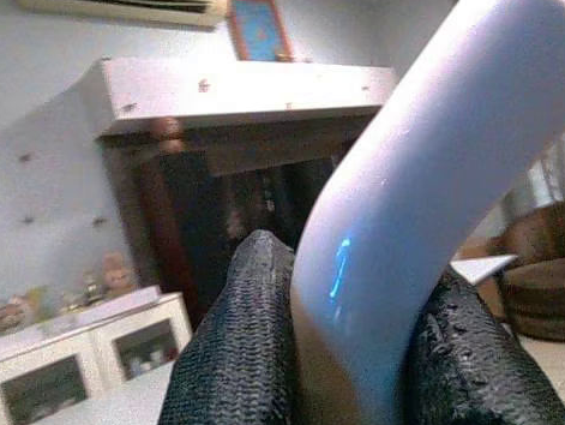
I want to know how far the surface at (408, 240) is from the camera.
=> It's 6.5 cm away.
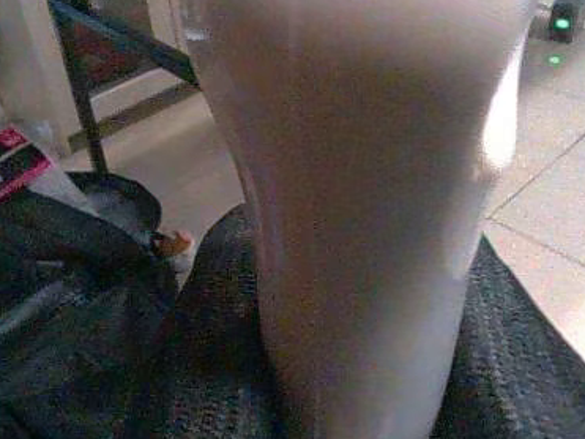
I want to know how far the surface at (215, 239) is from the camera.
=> It's 7.6 cm away.
